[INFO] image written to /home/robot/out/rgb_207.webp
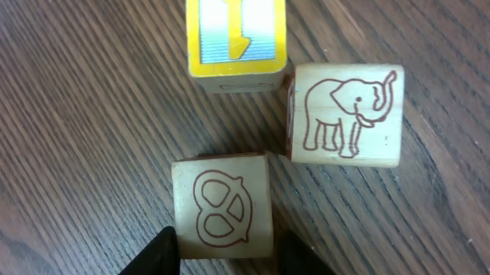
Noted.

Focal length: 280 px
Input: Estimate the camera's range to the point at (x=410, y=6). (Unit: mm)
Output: 108
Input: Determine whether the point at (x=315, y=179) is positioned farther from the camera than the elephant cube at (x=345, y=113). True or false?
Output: true
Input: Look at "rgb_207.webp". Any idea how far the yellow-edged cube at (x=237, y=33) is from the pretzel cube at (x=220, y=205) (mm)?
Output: 52
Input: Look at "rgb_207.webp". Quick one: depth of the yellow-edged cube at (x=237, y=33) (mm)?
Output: 82
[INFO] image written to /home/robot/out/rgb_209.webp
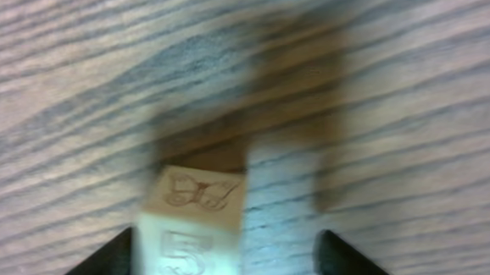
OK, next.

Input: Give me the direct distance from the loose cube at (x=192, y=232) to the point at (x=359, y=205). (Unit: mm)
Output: 64
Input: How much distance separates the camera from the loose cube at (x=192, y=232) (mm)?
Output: 77
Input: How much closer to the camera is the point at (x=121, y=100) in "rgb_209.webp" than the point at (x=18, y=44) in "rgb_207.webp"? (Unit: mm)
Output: 23
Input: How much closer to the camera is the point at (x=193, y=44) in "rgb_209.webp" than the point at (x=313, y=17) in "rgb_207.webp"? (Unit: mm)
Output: 21
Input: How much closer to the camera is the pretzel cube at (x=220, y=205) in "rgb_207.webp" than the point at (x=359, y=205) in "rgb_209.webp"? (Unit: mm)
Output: 23
